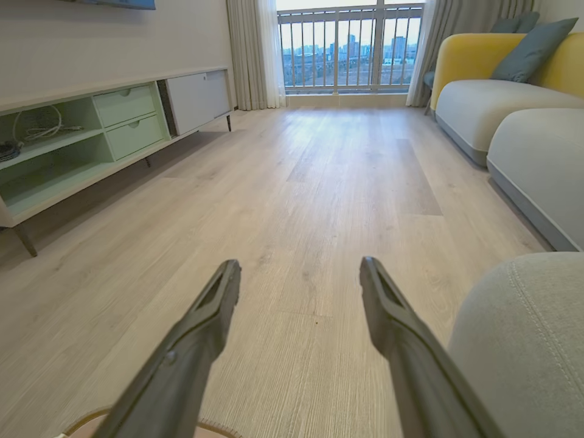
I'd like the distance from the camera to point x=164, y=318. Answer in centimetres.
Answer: Maybe 82.2 centimetres.
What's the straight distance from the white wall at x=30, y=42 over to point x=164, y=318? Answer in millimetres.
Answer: The distance is about 1391 millimetres.
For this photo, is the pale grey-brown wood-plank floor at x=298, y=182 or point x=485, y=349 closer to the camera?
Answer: Point x=485, y=349 is closest.
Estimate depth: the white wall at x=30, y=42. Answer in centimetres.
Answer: I'd estimate 128.4 centimetres.
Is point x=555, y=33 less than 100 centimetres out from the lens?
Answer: no
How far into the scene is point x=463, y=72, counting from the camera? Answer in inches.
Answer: Around 97.7 inches.
